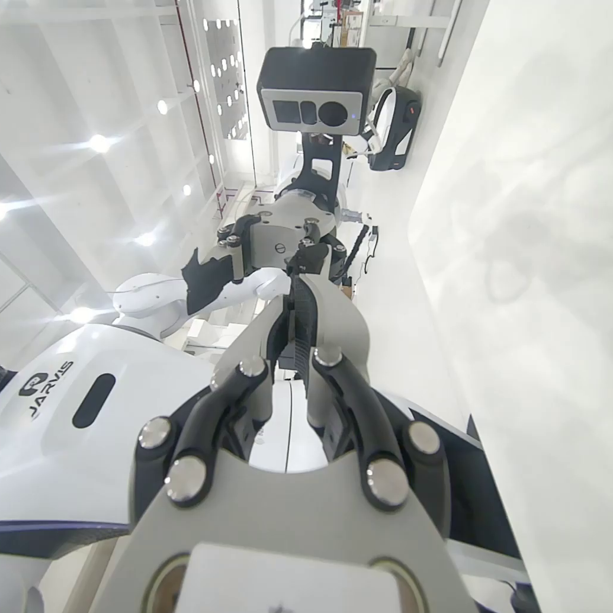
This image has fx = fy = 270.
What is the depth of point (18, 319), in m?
3.76
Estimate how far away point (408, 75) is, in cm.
272.7
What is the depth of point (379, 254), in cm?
337.6
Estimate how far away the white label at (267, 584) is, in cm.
4.8
